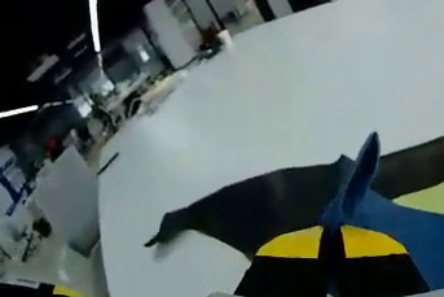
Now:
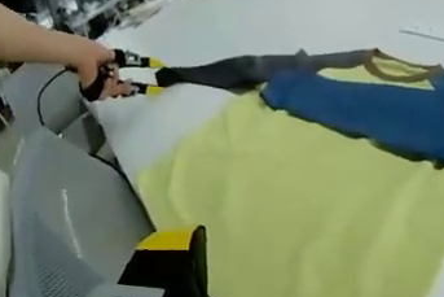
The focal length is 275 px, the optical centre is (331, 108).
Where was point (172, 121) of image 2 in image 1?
out of view
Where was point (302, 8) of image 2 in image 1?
[330, 60]
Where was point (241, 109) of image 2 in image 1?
out of view
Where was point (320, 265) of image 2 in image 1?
out of view
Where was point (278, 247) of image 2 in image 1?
out of view
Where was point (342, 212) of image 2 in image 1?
out of view
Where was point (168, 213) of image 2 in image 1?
out of view
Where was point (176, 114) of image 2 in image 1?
[180, 290]
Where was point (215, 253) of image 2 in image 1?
out of view
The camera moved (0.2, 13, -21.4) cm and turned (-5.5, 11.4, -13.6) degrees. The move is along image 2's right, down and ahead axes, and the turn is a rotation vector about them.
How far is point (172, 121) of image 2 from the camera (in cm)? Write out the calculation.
In image 1: out of view, so can't triangulate
Depth by eye ≈ 40.8 cm
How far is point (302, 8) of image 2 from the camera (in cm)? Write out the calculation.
In image 1: (330, 60)
Lens distortion: too large to triangulate
Depth by eye ≈ 78.3 cm
